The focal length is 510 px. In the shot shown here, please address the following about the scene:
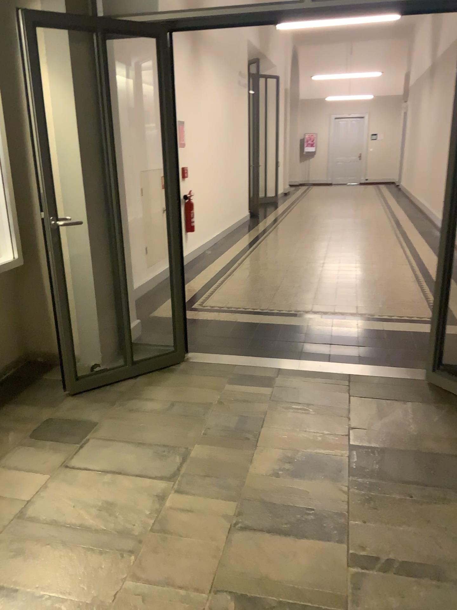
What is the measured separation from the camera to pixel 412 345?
3.71 meters

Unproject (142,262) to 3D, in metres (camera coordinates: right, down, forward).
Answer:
(-0.74, -0.31, 4.43)

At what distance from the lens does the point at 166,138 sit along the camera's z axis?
3088mm

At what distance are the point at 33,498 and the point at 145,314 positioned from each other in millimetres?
1546

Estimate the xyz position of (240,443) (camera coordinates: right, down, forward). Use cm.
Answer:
(6, 73, 255)

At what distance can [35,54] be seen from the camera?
2568 millimetres

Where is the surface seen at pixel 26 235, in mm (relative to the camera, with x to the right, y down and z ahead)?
(-1322, -409, 3334)

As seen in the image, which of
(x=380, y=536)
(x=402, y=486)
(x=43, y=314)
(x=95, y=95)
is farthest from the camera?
(x=43, y=314)

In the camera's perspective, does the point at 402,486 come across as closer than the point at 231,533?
No

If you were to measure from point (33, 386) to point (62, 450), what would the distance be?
82 cm

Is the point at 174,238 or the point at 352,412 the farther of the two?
the point at 174,238

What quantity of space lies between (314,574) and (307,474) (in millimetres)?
566

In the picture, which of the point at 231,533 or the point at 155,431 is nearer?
the point at 231,533

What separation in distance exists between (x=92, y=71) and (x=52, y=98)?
0.53 m

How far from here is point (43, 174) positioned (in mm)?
2646

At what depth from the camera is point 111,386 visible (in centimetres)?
318

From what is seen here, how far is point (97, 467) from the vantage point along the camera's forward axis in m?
2.37

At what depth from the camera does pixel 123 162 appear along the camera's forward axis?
470 cm

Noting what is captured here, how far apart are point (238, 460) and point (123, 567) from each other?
2.49ft

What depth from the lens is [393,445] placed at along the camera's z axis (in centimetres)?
251

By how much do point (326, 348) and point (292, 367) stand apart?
0.42 metres

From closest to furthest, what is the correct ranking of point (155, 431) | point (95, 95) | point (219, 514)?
point (219, 514) < point (155, 431) < point (95, 95)

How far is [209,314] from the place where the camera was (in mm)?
4422
